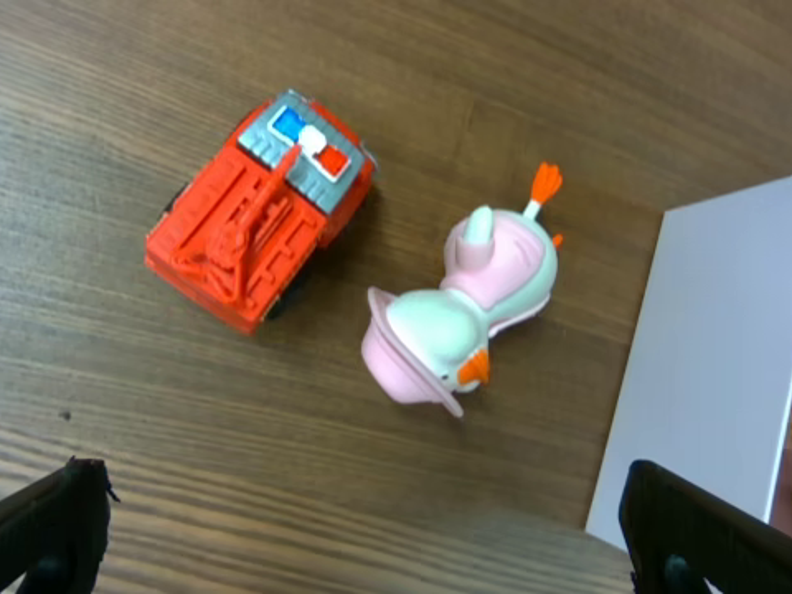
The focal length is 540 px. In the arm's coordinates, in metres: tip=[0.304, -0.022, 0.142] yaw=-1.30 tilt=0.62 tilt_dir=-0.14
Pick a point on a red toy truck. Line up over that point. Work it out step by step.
Red toy truck: at (266, 205)
Spot straight below the gripper: (272, 406)
Error right in the picture ≈ -0.012 m
Error up in the picture ≈ 0.074 m
Picture right, in the arm's axes = (cos(yaw), sin(yaw)) = (cos(-1.30), sin(-1.30)) = (0.267, -0.964)
Picture up, in the arm's axes = (-sin(yaw), cos(yaw)) = (0.964, 0.267)
Move = error right × picture right + error up × picture up = -0.012 × (0.267, -0.964) + 0.074 × (0.964, 0.267) = (0.068, 0.031) m
Target = tip + move = (0.304, -0.022) + (0.068, 0.031) = (0.372, 0.009) m
Length of the move = √(0.068² + 0.031²) = 0.075 m
Already lined up (within 0.02 m)? 0.075 ≥ 0.02, so no
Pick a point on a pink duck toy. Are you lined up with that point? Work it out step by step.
Pink duck toy: at (436, 324)
Spot straight below the gripper: (272, 406)
Error right in the picture ≈ 0.060 m
Error up in the picture ≈ 0.037 m
Picture right, in the arm's axes = (cos(yaw), sin(yaw)) = (cos(-1.30), sin(-1.30)) = (0.267, -0.964)
Picture up, in the arm's axes = (-sin(yaw), cos(yaw)) = (0.964, 0.267)
Move = error right × picture right + error up × picture up = 0.060 × (0.267, -0.964) + 0.037 × (0.964, 0.267) = (0.052, -0.048) m
Target = tip + move = (0.304, -0.022) + (0.052, -0.048) = (0.356, -0.070) m
Length of the move = √(0.052² + (-0.048)²) = 0.071 m
Lined up (within 0.02 m)? 0.071 ≥ 0.02, so no
